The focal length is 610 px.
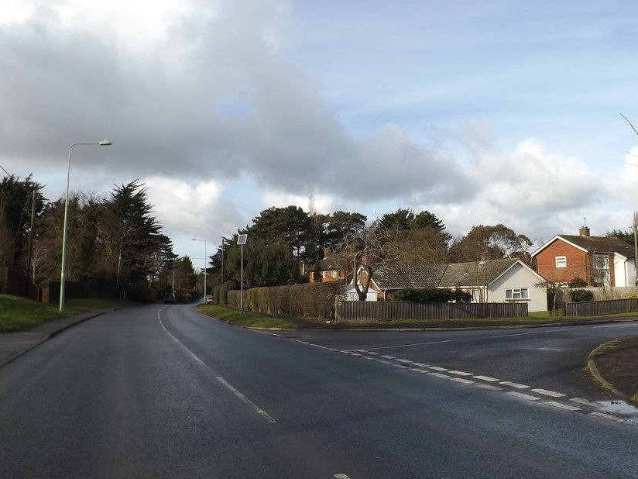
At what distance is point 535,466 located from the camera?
6.35 meters

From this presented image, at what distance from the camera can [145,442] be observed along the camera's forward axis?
7427 mm

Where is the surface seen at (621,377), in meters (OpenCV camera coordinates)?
(6.10, 2.78, 12.12)

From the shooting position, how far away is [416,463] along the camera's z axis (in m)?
6.47

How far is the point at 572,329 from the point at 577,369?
46.3 ft

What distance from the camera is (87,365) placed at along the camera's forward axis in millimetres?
14730

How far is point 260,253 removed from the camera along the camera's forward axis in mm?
66073

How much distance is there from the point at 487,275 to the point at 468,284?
1814 mm

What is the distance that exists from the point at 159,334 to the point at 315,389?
15176mm

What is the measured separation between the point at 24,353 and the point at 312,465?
1374cm

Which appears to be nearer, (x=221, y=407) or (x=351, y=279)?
(x=221, y=407)

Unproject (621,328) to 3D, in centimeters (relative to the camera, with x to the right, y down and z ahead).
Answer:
(1385, 407, 2748)

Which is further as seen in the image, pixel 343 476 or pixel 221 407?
pixel 221 407

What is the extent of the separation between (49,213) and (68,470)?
72743 mm

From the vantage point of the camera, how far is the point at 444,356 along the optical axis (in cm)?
1680

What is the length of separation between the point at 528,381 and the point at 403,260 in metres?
48.8

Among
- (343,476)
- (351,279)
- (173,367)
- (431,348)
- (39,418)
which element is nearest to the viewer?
(343,476)

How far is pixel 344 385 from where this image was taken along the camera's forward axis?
11658 millimetres

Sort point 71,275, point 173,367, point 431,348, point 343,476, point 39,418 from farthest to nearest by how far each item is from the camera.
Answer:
1. point 71,275
2. point 431,348
3. point 173,367
4. point 39,418
5. point 343,476

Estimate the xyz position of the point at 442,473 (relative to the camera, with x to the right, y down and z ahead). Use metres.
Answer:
(1.24, 2.34, 6.12)

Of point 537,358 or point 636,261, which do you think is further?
point 636,261

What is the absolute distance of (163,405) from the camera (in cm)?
973

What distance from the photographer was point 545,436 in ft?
25.2
